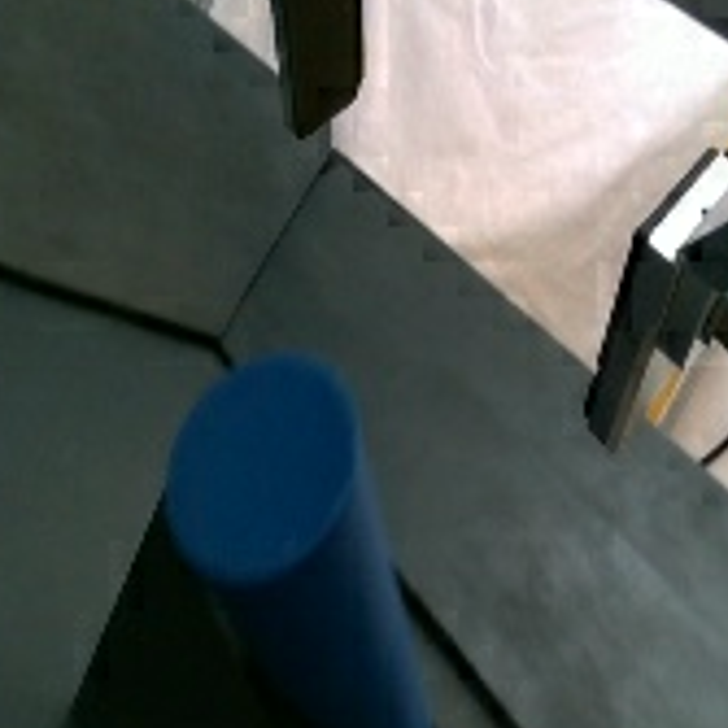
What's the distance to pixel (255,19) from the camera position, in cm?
92.0
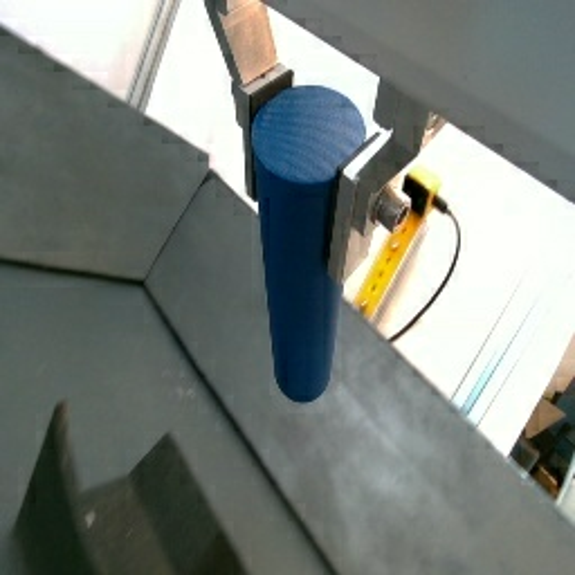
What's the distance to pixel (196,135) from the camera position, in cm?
80.5
